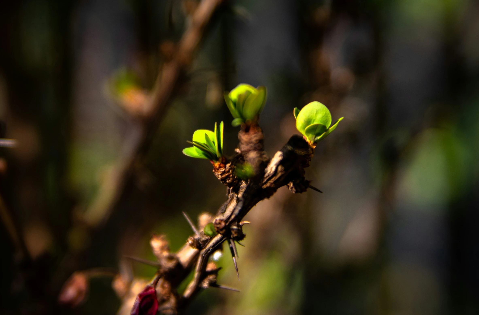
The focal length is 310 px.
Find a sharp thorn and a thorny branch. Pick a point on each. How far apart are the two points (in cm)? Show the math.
Sharp thorn: pixel (234, 256), depth ≈ 6.7 cm
Thorny branch: pixel (229, 214), depth ≈ 6.3 cm
Difference across the image ≈ 1.0 cm
Depth difference = 6.7 − 6.3 = 0.4 cm
Straight-line distance = √(difference across the image² + depth difference²) = √(1.0² + 0.4²) = 1.1 cm
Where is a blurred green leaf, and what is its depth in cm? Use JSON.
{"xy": [245, 103], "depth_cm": 5.2}
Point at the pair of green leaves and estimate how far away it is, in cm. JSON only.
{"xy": [314, 121], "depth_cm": 5.8}
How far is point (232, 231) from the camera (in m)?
0.062
